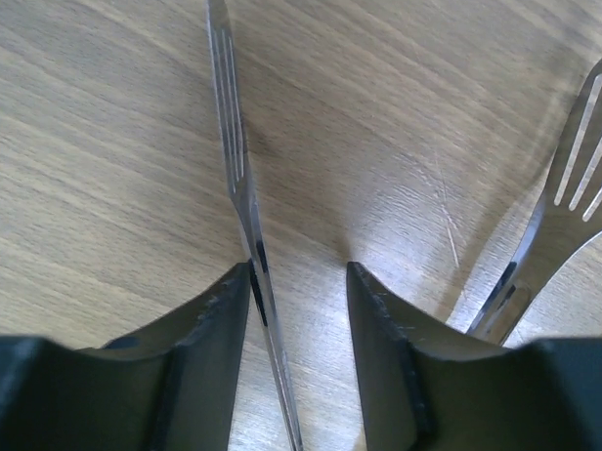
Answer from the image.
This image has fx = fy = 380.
Which object, the spot at (341, 409) or the spot at (202, 5), has more distance to the camera?
Answer: spot at (341, 409)
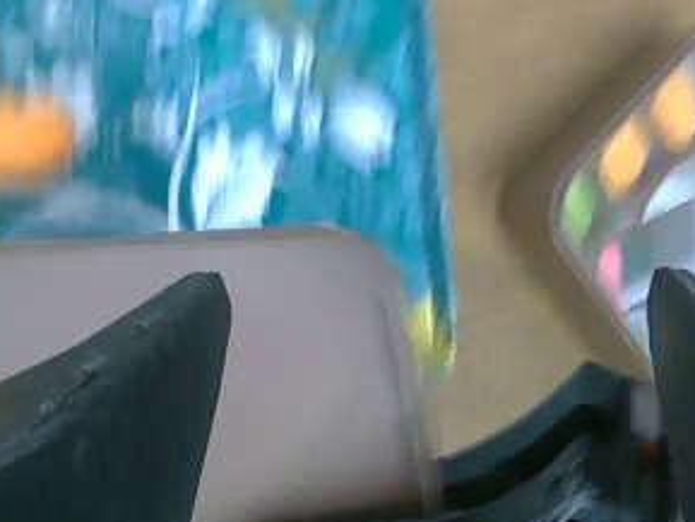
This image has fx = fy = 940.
Which object, the spot at (193, 215) or the spot at (667, 244), has more distance to the camera?
Answer: spot at (667, 244)
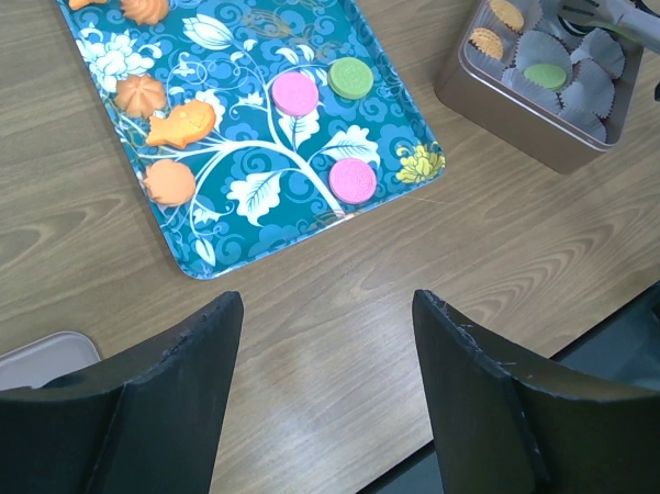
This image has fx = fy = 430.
Which object, the spot at (515, 82) or the spot at (38, 324), has more distance to the camera?
Answer: spot at (515, 82)
